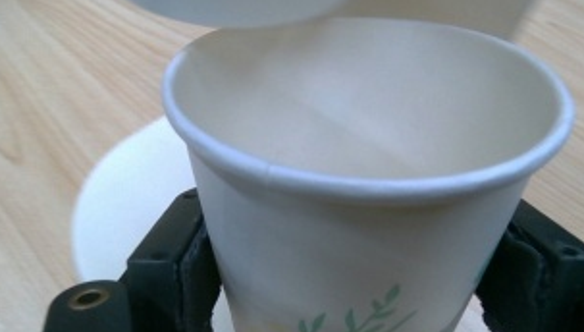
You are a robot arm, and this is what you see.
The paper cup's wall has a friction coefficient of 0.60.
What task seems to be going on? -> Gripping a paper cup
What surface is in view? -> A light wood-grain surface
In this picture, how far from the camera is pixel (35, 64)? Answer in inches. -> 8.3
Does pixel (6, 294) lie beyond 10in of the camera? (yes/no) -> no
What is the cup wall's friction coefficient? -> The cup wall's friction coefficient is 0.60.
Of the paper cup @ (361, 240) and pixel (511, 138), is the latter farther from the camera? (yes/no) -> yes
From the camera's viewpoint, is pixel (201, 304) closer in than pixel (33, 27)? (yes/no) -> yes
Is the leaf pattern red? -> No, it's green
